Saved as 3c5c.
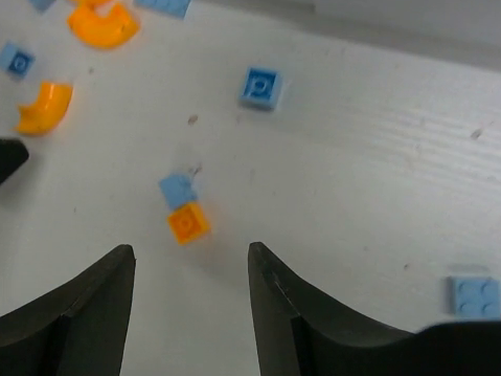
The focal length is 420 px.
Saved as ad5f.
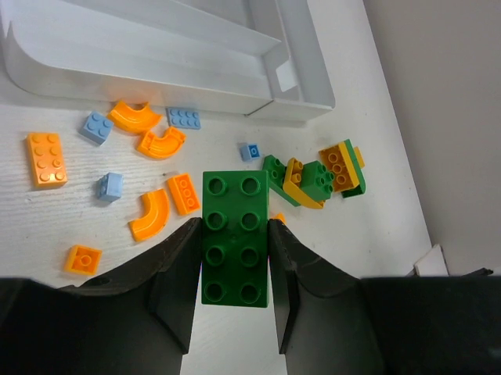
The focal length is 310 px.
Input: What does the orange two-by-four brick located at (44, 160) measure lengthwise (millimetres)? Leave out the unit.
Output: 34
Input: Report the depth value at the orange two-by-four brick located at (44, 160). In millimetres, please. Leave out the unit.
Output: 182
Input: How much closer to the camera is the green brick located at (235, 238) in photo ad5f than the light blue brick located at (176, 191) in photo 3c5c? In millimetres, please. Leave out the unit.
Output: 63
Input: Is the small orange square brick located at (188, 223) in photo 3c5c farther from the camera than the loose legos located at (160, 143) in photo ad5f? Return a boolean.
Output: false
